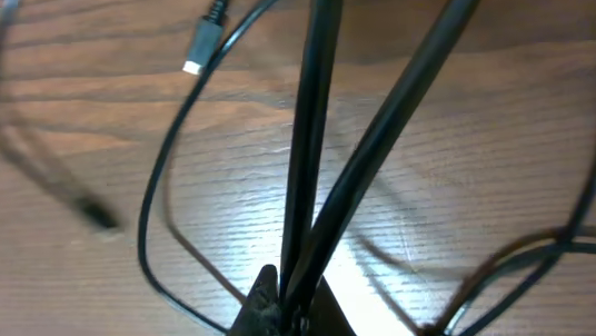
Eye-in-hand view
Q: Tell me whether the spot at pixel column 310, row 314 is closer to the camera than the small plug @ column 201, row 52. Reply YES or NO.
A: YES
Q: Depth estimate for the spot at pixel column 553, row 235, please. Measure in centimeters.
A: approximately 17 centimeters
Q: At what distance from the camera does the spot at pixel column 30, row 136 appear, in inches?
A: approximately 8 inches
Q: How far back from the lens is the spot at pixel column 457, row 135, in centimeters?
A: approximately 17 centimeters
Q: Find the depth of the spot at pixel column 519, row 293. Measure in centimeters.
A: approximately 18 centimeters
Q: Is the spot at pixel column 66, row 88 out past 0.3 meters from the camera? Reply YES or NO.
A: NO
